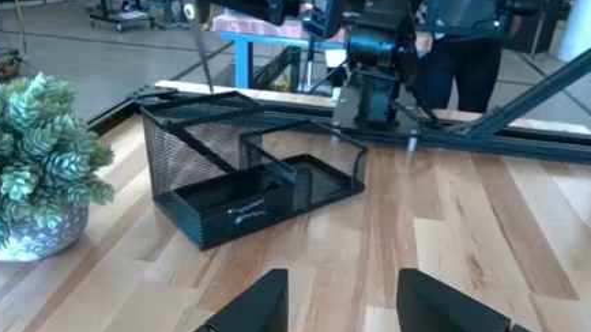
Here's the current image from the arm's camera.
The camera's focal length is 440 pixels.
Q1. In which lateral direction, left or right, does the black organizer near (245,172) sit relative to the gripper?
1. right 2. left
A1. 2

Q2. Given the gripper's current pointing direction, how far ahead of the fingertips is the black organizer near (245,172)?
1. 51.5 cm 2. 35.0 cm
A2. 2

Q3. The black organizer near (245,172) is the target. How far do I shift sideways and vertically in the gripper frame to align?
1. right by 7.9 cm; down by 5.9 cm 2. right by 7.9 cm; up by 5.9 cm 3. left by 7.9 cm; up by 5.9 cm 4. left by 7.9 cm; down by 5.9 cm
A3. 4

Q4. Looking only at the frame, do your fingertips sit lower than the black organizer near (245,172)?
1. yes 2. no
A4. 1

